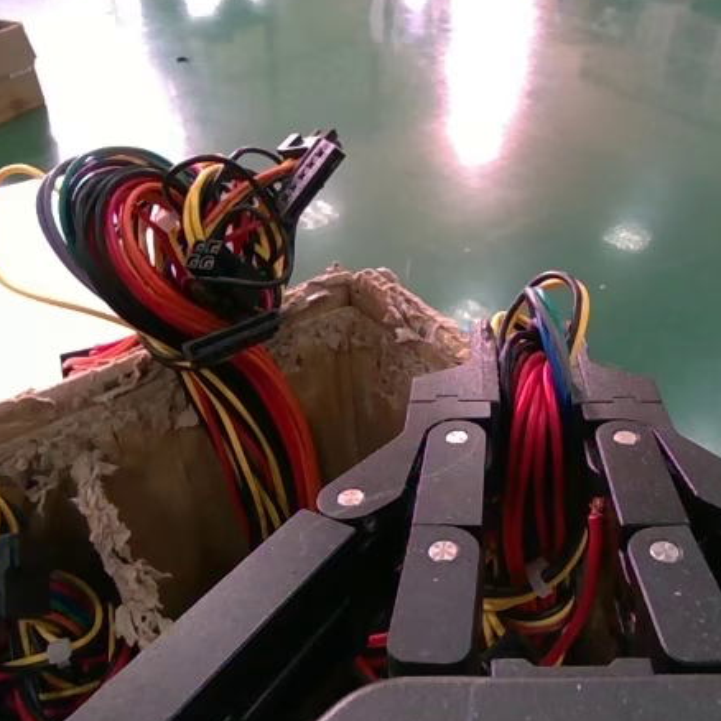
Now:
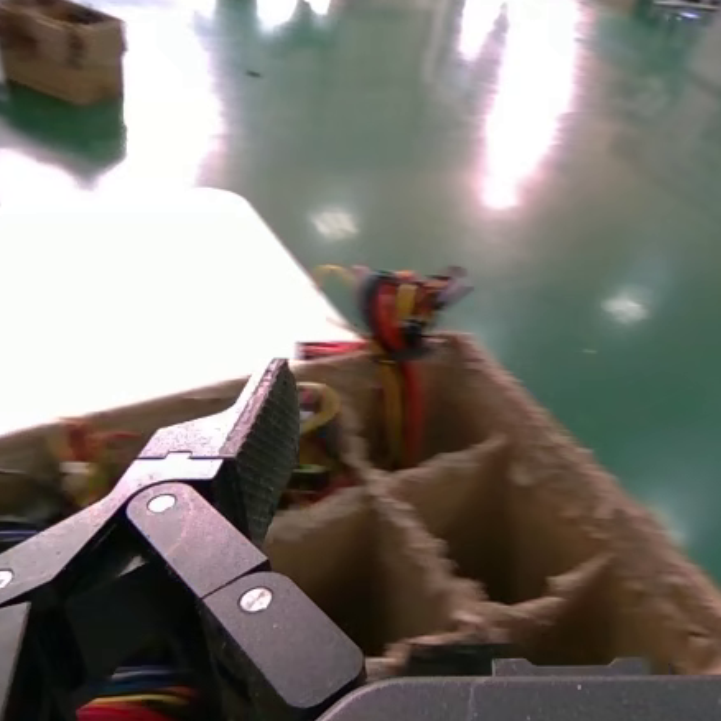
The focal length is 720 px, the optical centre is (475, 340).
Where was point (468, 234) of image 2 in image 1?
[446, 184]
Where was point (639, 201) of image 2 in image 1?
[624, 117]
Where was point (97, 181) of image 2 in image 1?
hidden
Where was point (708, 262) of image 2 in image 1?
[712, 167]
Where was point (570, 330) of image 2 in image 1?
[576, 268]
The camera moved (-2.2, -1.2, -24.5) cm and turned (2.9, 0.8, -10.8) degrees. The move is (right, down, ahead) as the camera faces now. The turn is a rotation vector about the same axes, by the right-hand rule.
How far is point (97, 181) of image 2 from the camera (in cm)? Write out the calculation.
In image 1: hidden, so can't triangulate
Depth ≈ 226.0 cm
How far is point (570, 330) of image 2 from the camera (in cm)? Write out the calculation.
In image 1: (576, 268)
Lens distortion: small
Corrected for the turn = (576, 268) rotated by (-2.9, -0.8, 10.8) degrees = (574, 324)
Disparity in y = 324 - 330 = -6 px, too small to triangulate
Depth ≈ 229.4 cm
